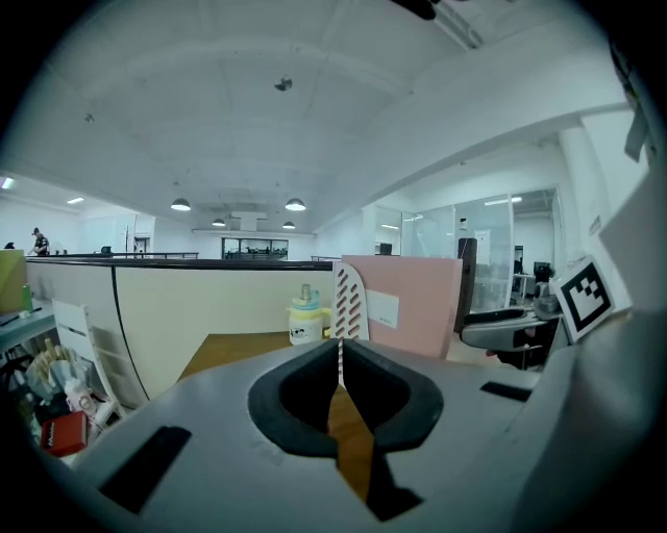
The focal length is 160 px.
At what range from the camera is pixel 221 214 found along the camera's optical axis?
208.63 inches

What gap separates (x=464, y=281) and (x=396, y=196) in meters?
3.159

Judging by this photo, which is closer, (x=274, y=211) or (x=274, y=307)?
(x=274, y=307)

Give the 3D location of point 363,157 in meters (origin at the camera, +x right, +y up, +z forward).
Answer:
(0.568, 2.186, 2.870)

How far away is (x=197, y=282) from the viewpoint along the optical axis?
470mm

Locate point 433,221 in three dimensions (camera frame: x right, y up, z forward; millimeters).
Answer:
(2506, 1082, 3604)

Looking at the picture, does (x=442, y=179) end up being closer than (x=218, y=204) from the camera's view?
Yes

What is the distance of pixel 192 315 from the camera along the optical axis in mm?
461

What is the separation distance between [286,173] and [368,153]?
235.3cm

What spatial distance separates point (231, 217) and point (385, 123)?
5.709 metres

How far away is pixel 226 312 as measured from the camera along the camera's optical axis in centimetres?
51.2

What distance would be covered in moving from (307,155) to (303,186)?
1460mm

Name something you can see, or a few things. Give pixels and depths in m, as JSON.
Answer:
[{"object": "file holder itself", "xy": [349, 303], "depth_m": 0.319}]

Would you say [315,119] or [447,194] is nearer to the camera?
[315,119]

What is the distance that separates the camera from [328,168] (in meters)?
3.787

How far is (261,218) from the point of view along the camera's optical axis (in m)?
5.517

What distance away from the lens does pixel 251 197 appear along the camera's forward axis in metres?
4.920

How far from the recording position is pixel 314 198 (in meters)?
5.178
